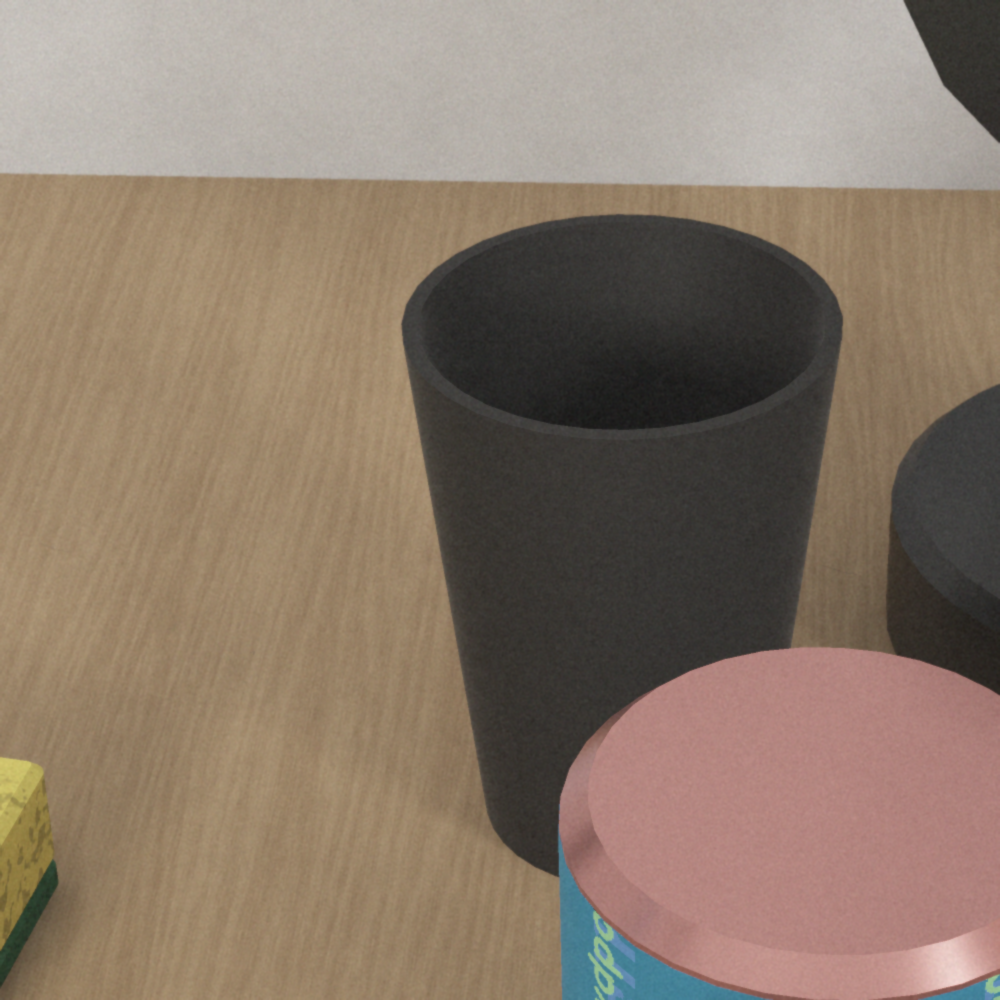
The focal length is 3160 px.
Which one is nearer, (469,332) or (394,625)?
(469,332)

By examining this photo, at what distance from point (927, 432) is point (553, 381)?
0.097m

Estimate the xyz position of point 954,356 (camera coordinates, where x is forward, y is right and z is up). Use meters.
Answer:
(0.734, 0.105, 0.033)

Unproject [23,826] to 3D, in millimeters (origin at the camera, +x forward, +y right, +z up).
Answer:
(564, -85, -58)

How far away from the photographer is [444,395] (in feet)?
1.729

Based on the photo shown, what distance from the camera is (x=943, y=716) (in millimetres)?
444

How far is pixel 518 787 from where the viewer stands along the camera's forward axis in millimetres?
577

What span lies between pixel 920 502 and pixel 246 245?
0.753ft

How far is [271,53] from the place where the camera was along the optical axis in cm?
79.7

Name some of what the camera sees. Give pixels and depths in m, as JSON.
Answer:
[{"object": "cup", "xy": [608, 515], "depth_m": 0.525}]

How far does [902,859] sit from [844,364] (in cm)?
32.5

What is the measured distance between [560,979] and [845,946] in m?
0.163

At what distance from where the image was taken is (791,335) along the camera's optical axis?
56.3 cm

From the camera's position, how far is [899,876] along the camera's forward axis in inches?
16.36

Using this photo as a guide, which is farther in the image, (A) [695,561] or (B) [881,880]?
(A) [695,561]

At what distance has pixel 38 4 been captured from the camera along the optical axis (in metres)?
0.795

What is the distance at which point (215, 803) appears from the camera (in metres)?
0.606

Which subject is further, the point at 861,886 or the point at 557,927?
the point at 557,927
